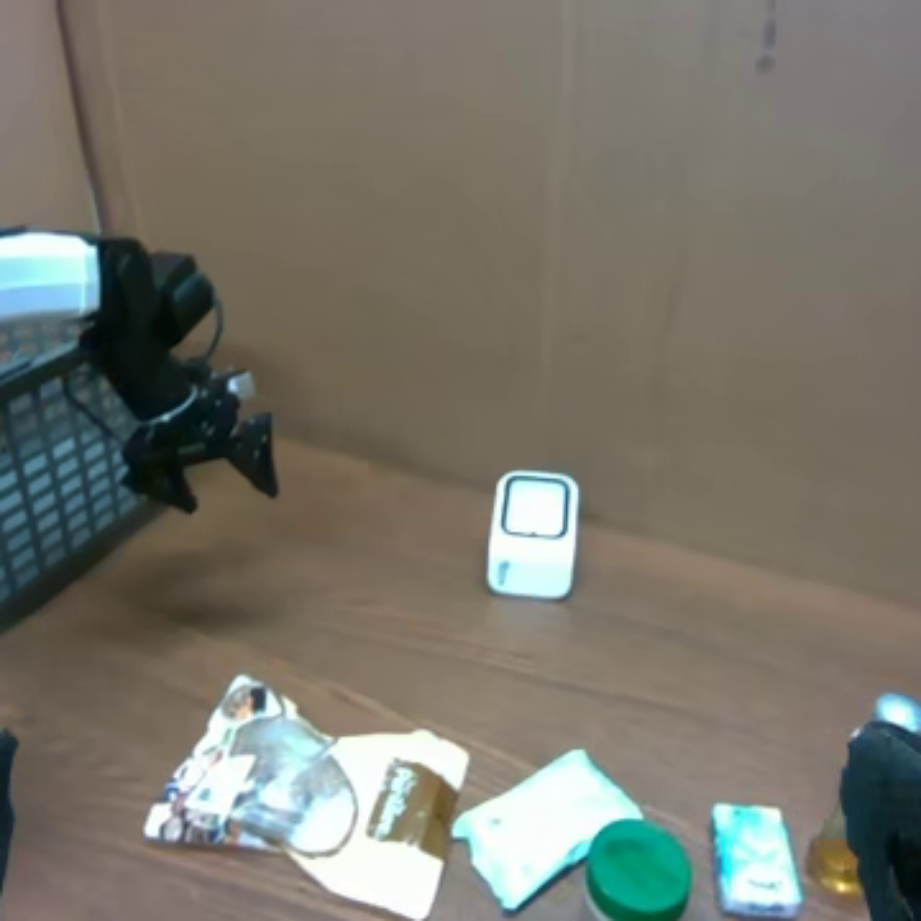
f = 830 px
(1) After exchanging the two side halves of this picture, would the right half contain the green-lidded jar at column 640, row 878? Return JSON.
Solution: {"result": "no"}
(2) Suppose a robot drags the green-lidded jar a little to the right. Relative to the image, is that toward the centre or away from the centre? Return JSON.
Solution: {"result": "away from the centre"}
